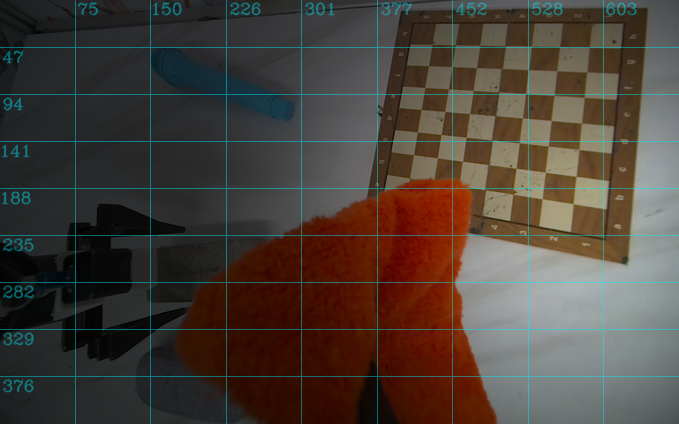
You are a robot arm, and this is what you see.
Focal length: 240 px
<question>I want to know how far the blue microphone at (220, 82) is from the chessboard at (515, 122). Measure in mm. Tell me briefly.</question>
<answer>Just about 362 mm.</answer>
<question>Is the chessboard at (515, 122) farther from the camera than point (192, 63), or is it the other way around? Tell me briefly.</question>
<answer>Point (192, 63), by depth.</answer>
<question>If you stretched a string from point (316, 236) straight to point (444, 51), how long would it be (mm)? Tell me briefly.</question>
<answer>It comes to 305 mm.</answer>
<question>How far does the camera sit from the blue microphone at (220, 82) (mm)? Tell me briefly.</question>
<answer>That's 325 mm.</answer>
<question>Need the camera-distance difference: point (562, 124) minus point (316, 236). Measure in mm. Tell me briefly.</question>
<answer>171 mm behind.</answer>
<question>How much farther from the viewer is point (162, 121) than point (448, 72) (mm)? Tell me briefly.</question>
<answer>By about 109 mm.</answer>
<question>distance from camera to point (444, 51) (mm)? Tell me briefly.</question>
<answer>Estimated at 278 mm.</answer>
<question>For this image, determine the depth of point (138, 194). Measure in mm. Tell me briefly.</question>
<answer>Its depth is about 373 mm.</answer>
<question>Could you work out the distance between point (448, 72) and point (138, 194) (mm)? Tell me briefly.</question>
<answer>About 468 mm, straight-line.</answer>
